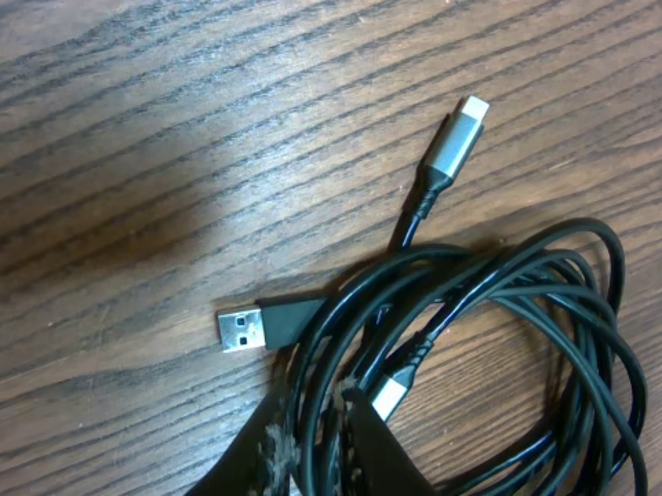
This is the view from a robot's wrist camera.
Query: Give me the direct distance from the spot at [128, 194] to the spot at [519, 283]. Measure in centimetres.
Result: 12.4 centimetres.
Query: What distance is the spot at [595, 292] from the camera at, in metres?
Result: 0.163 metres.
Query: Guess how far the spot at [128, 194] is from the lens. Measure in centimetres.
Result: 11.9 centimetres.
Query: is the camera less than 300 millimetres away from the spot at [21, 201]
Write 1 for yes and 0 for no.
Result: 1
